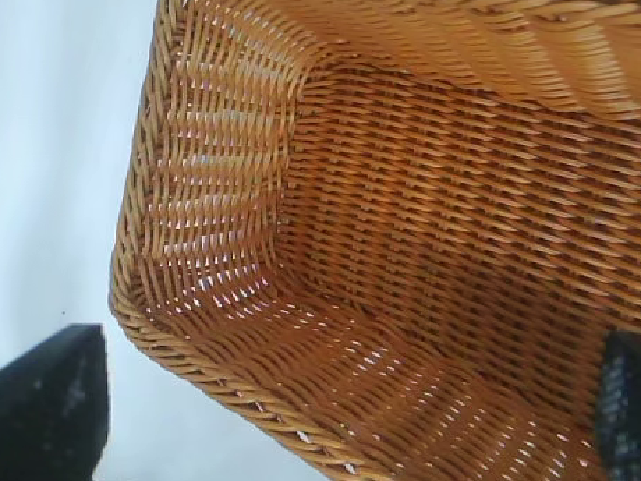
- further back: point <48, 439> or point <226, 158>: point <226, 158>
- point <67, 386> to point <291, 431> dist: 0.17m
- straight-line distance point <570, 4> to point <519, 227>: 0.12m
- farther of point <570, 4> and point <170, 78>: point <170, 78>
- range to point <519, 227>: 0.30m
